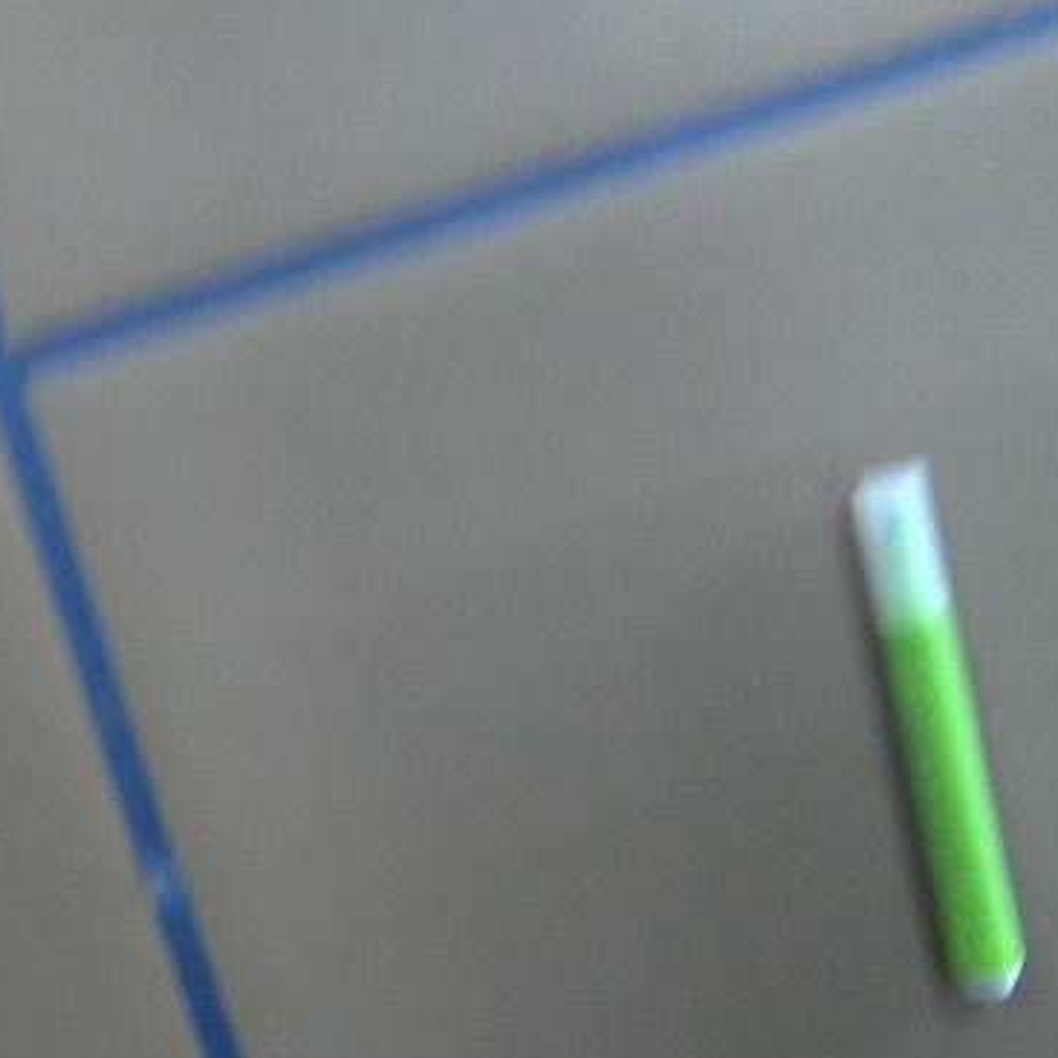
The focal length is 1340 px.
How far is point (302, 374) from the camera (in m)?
0.342
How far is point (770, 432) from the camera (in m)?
0.344
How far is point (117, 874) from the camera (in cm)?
35.1
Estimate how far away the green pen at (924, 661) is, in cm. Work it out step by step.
True size ~ 14.4 cm
Endpoints: (885, 465), (993, 1001)
Apparent size = sqrt((993 - 885)**2 + (1001 - 465)**2) = 547 px
Depth = focal length * true size / apparent size = 1340 * 14.4 / 547 = 35.3 cm
